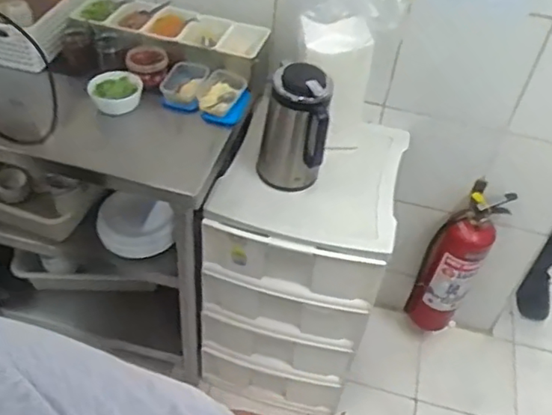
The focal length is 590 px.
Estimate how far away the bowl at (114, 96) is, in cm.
125.1
